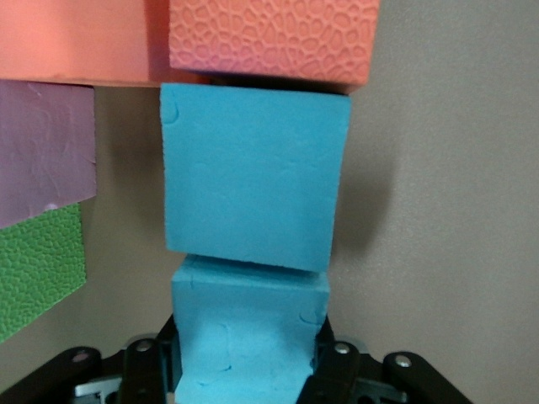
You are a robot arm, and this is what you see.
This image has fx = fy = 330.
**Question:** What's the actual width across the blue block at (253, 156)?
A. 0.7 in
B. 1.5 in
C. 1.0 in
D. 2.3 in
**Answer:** D

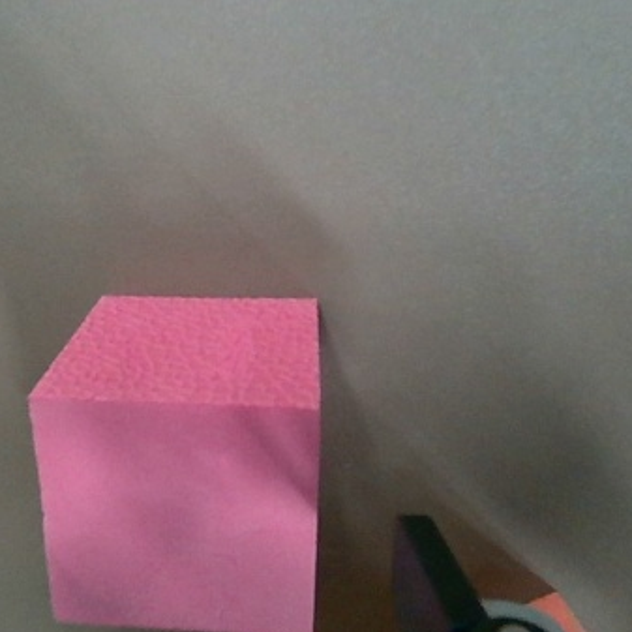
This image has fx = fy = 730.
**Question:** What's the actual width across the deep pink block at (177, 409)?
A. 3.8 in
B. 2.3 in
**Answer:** B

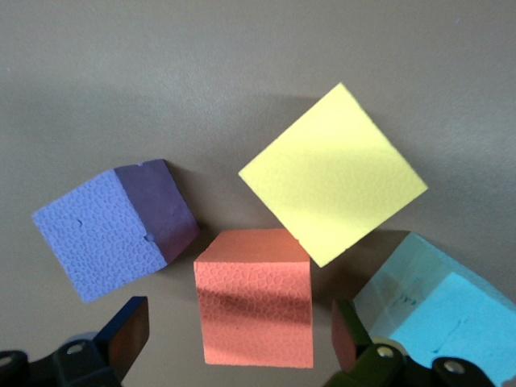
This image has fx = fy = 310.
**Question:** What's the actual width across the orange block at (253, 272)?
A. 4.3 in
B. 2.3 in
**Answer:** B

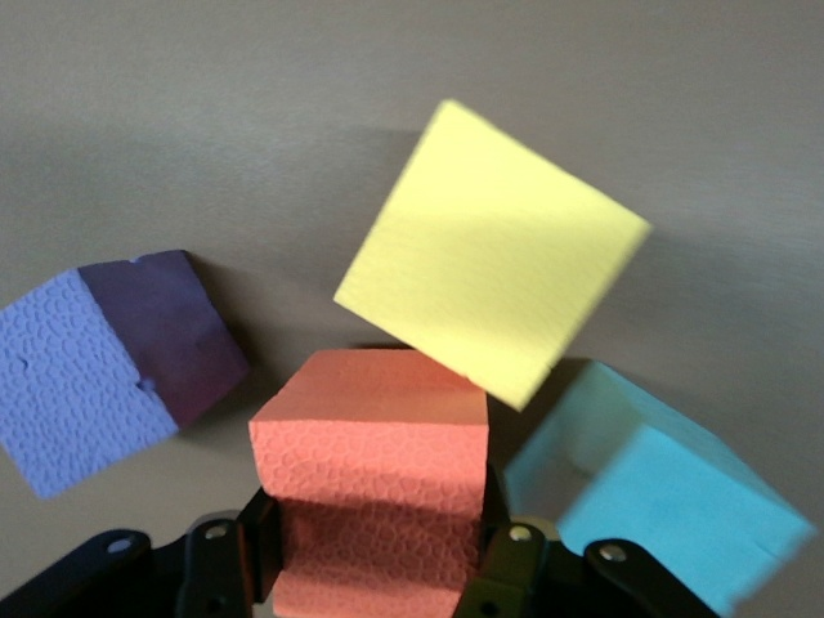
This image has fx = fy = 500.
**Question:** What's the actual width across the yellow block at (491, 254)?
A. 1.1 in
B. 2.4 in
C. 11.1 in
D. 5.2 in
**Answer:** B

